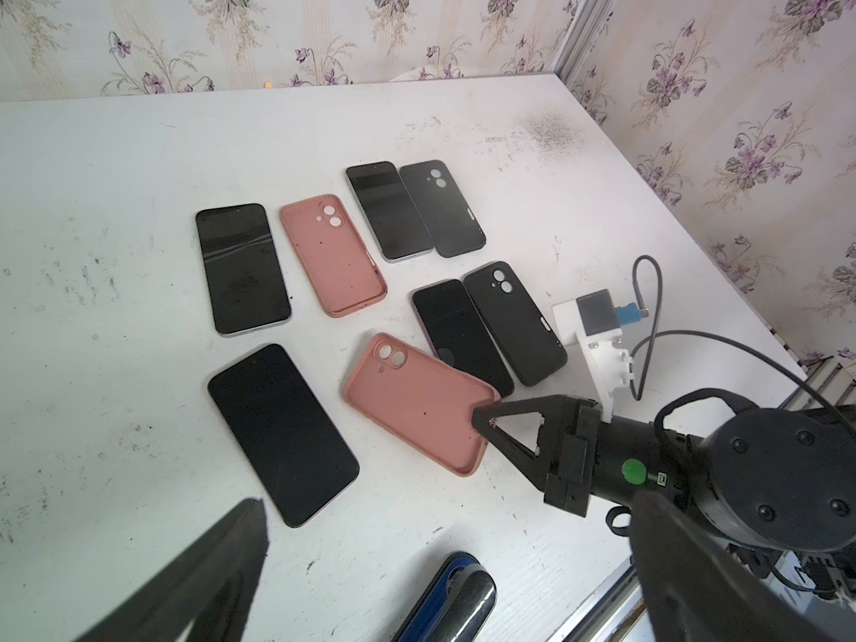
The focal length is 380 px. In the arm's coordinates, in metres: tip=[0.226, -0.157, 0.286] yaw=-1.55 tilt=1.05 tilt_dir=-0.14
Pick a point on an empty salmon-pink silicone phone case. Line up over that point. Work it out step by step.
Empty salmon-pink silicone phone case: pixel (416, 401)
Going straight down, the gripper lands at: (363, 547)
Offset right in the image ≈ 0.037 m
Offset up in the image ≈ 0.115 m
Image right, in the arm's axes = (cos(yaw), sin(yaw)) = (cos(-1.55), sin(-1.55)) = (0.021, -1.000)
Image up, in the arm's axes = (-sin(yaw), cos(yaw)) = (1.000, 0.021)
Move = offset right × image right + offset up × image up = 0.037 × (0.021, -1.000) + 0.115 × (1.000, 0.021) = (0.116, -0.035) m
Goal = tip + move = (0.226, -0.157) + (0.116, -0.035) = (0.342, -0.192) m
Distance to move = √(0.116² + (-0.035)²) = 0.121 m
Lined up before moving (within 0.02 m)? 0.121 ≥ 0.02, so no
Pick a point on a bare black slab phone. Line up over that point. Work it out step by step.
Bare black slab phone: pixel (283, 434)
Going straight down, the gripper lands at: (363, 547)
Offset right in the image ≈ -0.080 m
Offset up in the image ≈ 0.082 m
Image right, in the arm's axes = (cos(yaw), sin(yaw)) = (cos(-1.55), sin(-1.55)) = (0.021, -1.000)
Image up, in the arm's axes = (-sin(yaw), cos(yaw)) = (1.000, 0.021)
Move = offset right × image right + offset up × image up = -0.080 × (0.021, -1.000) + 0.082 × (1.000, 0.021) = (0.080, 0.082) m
Goal = tip + move = (0.226, -0.157) + (0.080, 0.082) = (0.306, -0.075) m
Distance to move = √(0.080² + 0.082²) = 0.115 m
Lined up before moving (within 0.02 m)? 0.115 ≥ 0.02, so no
